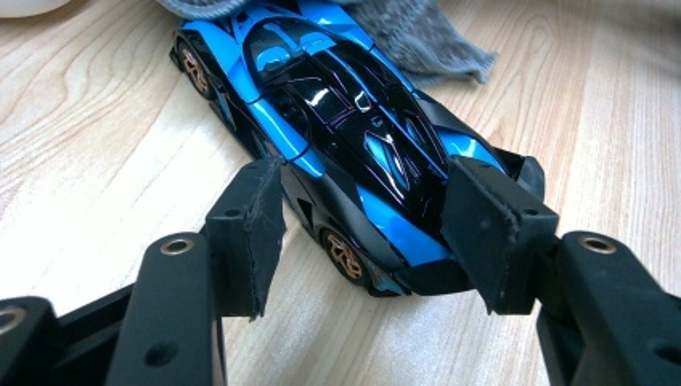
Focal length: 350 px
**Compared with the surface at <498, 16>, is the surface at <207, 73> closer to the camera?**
yes

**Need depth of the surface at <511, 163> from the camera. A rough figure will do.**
0.11 meters

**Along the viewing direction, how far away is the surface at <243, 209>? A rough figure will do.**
0.07 meters

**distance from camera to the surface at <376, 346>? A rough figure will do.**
0.11 meters

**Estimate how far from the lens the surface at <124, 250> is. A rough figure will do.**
0.11 meters

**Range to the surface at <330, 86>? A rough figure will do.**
0.11 meters

